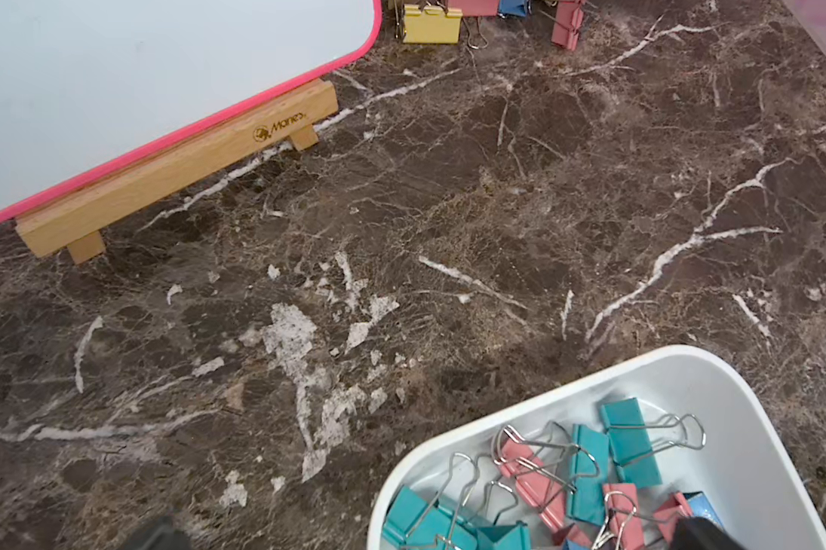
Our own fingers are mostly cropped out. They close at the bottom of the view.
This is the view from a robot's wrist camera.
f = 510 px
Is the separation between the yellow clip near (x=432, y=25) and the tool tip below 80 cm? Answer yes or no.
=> yes
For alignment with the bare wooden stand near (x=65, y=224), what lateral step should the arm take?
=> left by 19.1 cm
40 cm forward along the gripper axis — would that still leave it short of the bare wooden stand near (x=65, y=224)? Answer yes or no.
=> no
